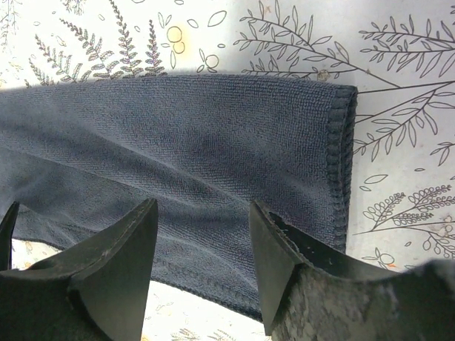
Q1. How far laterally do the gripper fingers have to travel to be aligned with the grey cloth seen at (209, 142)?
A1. Right 0.003 m.

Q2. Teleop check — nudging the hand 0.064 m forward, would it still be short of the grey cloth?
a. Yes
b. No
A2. b. No

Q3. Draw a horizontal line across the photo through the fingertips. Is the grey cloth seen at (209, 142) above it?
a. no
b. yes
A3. b. yes

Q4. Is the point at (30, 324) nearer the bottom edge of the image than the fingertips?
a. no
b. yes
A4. b. yes

